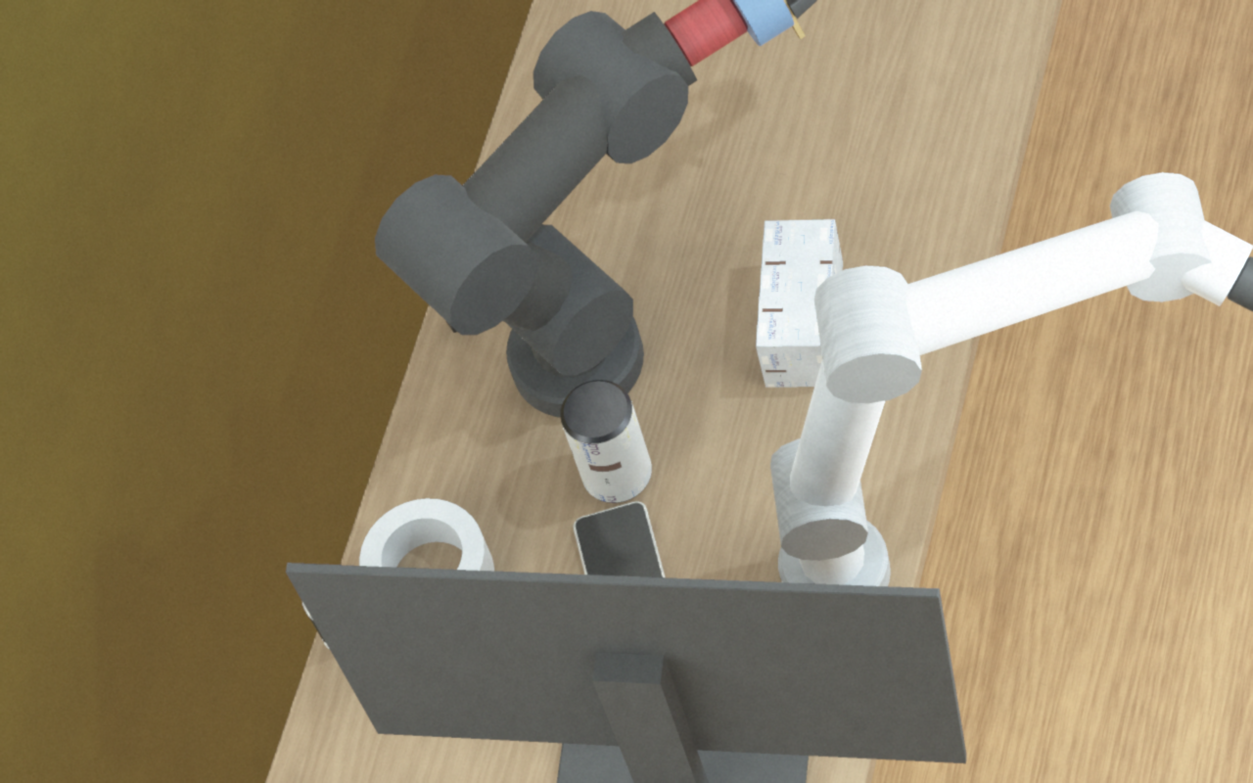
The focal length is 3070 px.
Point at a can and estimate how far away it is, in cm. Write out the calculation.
Position in the image: (606, 440)
Opposite edges: (572, 452), (640, 430)
Span in pixels = √((640 − 572)² + (452 − 430)²) = 71 px
Physical span ≈ 6.4 cm
Depth = focal length × physical span / span in pixels = 3070 × 6.4 / 71 = 276.7 cm
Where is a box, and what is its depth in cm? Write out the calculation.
Position in the image: (792, 297)
Opposite edges: (793, 386), (805, 221)
Span in pixels = √((805 − 793)² + (386 − 221)²) = 165 px
Physical span ≈ 15.5 cm
Depth = focal length × physical span / span in pixels = 3070 × 15.5 / 165 = 288.4 cm
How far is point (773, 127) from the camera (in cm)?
303.0
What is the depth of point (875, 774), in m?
3.663
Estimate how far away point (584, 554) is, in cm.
281.5
